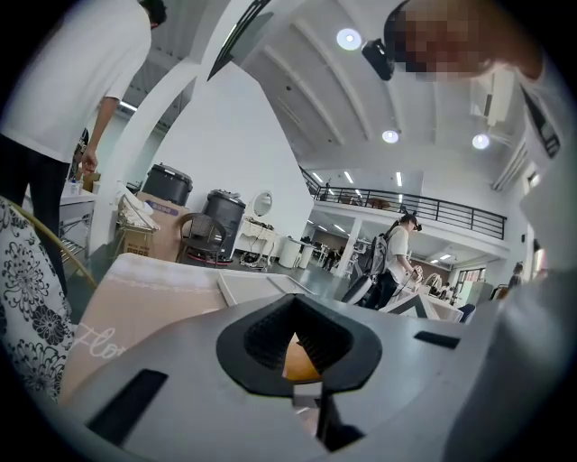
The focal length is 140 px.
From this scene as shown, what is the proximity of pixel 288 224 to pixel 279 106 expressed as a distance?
18.212ft

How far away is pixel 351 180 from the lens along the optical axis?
7.660 m

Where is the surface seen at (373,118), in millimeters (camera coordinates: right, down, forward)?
(3263, -4327, 3967)

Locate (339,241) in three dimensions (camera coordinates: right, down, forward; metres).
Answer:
(3.092, 0.792, 8.291)

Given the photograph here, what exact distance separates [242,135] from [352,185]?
785.9cm

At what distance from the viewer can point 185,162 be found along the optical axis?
5.571 ft

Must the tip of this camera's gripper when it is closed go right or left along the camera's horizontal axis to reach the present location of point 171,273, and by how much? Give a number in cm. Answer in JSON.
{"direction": "left", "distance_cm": 30.9}

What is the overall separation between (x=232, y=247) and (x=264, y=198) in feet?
4.541

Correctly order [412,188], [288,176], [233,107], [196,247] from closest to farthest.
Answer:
[196,247] < [233,107] < [288,176] < [412,188]

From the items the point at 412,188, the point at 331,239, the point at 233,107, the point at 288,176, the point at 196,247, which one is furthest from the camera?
the point at 331,239

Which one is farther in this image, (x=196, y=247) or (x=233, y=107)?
(x=233, y=107)

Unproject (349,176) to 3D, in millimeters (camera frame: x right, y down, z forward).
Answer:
(3478, -3102, 7391)

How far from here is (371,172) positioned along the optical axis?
20.256 feet

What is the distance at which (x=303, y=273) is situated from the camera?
3325 millimetres

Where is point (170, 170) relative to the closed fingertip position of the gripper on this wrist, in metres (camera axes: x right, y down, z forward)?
(-1.327, -0.693, 1.040)

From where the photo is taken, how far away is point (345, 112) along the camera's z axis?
4.245 meters

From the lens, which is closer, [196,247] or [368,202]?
[196,247]

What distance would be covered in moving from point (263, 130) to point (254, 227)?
2020 mm

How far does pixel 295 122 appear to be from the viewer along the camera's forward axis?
5.413 metres

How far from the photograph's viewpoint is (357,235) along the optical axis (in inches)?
183.23

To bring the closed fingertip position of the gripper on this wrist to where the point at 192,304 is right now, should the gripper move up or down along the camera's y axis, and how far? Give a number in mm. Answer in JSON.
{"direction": "down", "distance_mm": 102}

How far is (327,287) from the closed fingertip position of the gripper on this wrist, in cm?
317.6

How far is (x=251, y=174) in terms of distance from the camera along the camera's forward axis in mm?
2522

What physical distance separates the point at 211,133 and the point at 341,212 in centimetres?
495.4

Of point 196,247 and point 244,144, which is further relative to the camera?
point 244,144

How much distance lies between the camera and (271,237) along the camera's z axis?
2768 mm

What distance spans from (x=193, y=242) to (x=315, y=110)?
21.136 ft
